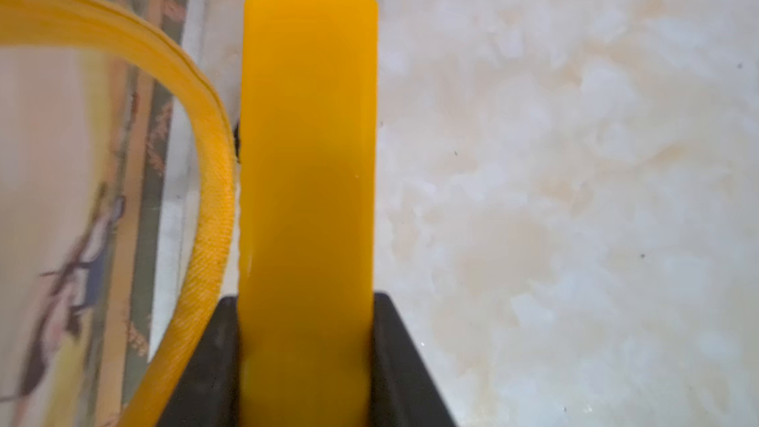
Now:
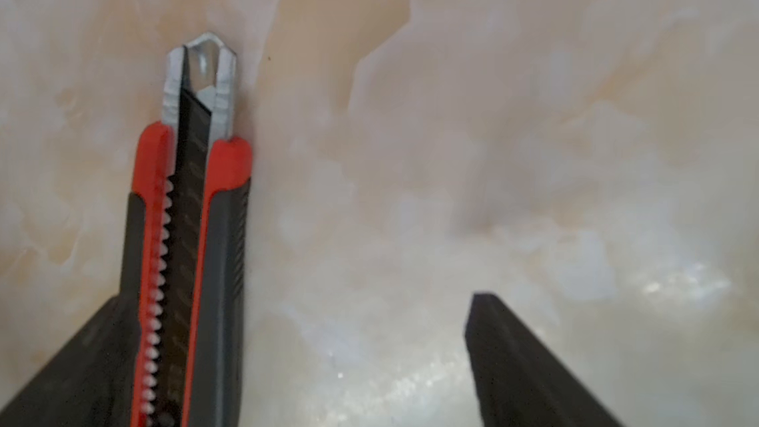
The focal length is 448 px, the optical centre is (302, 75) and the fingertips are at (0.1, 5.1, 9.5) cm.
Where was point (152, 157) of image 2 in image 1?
out of view
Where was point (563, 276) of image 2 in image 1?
[502, 45]
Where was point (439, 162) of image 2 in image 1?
out of view
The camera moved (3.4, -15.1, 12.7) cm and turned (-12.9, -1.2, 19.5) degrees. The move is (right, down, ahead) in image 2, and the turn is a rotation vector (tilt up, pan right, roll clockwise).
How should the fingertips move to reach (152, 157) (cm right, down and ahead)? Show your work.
Match in image 1: out of view, so can't triangulate
Estimated depth: about 11.3 cm
Right of the camera: about -3.8 cm
Down from the camera: about 1.9 cm
From the fingertips = (right, down, depth) - fingertips = (-3.8, 1.9, 11.3) - (0.1, 5.1, 9.5) = (-3.9, -3.2, 1.8) cm
Between the fingers? no
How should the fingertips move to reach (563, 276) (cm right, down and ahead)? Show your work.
Match in image 1: (502, 45)
Lens distortion: small
With the camera's turn undone = (502, 45) rotated by (12.9, 1.2, -19.5) degrees = (485, -131)
Parallax in y = -131 - 276 = -407 px
Pixels from centre = -131 - 75 = -206 px
Depth = (focal length * move down - pixels from centre * move ahead) / parallax = (448 * (-15.1) - (-206) * 12.7) / (-407) = (-6764.8 - (-2616.2)) / (-407) = -4148.6 / (-407) = 10.2 cm
Right of the camera: about 6.0 cm
Down from the camera: about 4.3 cm
From the fingertips = (right, down, depth) - fingertips = (6.0, 4.3, 10.2) - (0.1, 5.1, 9.5) = (5.9, -0.8, 0.7) cm
Between the fingers? no
